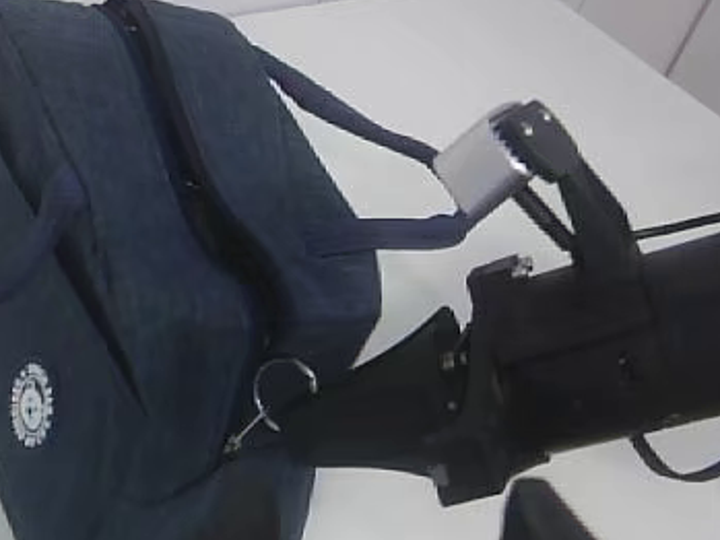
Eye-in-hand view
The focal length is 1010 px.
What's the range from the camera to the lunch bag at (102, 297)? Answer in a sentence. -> The lunch bag at (102, 297) has a depth from the camera of 35.8 cm.
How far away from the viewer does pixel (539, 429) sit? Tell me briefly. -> In camera coordinates, pixel (539, 429) has a depth of 33.1 cm.
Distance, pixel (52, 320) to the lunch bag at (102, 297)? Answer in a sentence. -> As the crow flies, pixel (52, 320) to the lunch bag at (102, 297) is 4.0 cm.
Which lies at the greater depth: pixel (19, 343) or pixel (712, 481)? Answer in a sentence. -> Comparing how far pixel (19, 343) and pixel (712, 481) are from the camera, the farther is pixel (712, 481).
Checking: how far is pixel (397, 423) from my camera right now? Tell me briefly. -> The photo places pixel (397, 423) at a depth of 34.7 cm.
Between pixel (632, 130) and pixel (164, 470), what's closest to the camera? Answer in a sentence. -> Checking pixel (632, 130) against pixel (164, 470), the one with less depth is pixel (164, 470).
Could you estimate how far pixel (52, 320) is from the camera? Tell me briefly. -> The camera's distance to pixel (52, 320) comes out to 38.7 cm.
